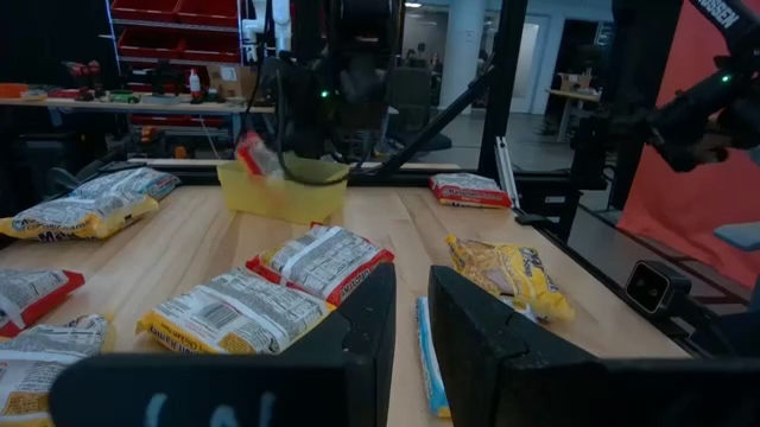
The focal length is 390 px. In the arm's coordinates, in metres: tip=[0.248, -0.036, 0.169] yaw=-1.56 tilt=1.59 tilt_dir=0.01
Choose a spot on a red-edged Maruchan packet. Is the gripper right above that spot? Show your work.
Red-edged Maruchan packet: pixel (323, 262)
Where the gripper would land: below the image
Gap right in the image ~ -0.066 m
Gap up in the image ~ 0.280 m
Image right, in the arm's axes = (cos(yaw), sin(yaw)) = (cos(-1.56), sin(-1.56)) = (0.011, -1.000)
Image up, in the arm's axes = (-sin(yaw), cos(yaw)) = (1.000, 0.011)
Move = gap right * image right + gap up * image up = -0.066 * (0.011, -1.000) + 0.280 * (1.000, 0.011) = (0.279, 0.069) m
Goal = tip + move = (0.248, -0.036) + (0.279, 0.069) = (0.527, 0.033) m
Distance to move = sqrt(0.279**2 + 0.069**2) = 0.287 m
Lined up (within 0.02 m)? 0.287 >= 0.02, so no
